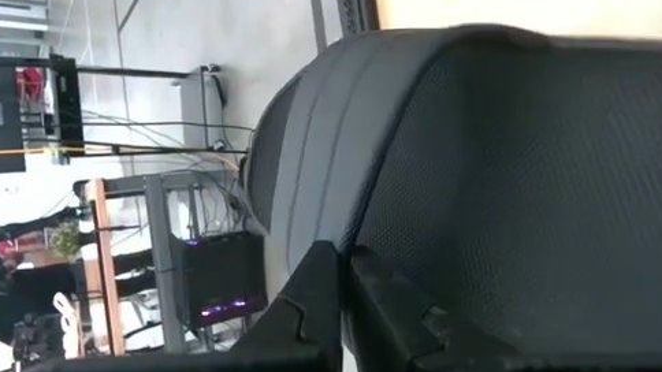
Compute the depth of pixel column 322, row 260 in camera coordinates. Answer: Estimated at 9.5 centimetres.
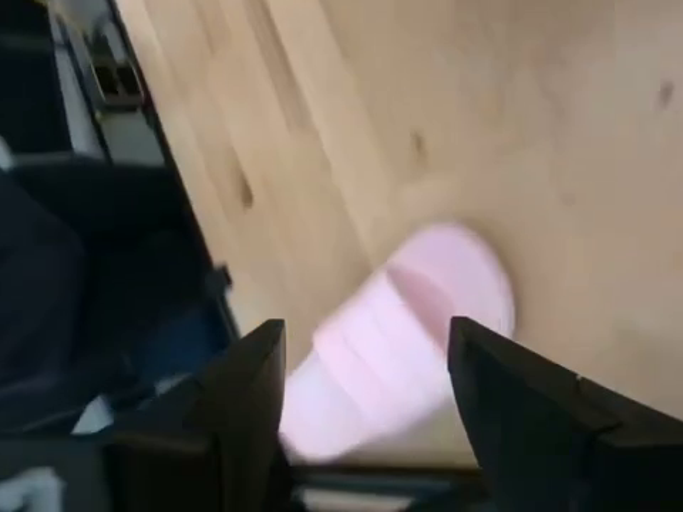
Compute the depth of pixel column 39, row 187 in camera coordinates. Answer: Estimated at 67.3 centimetres.
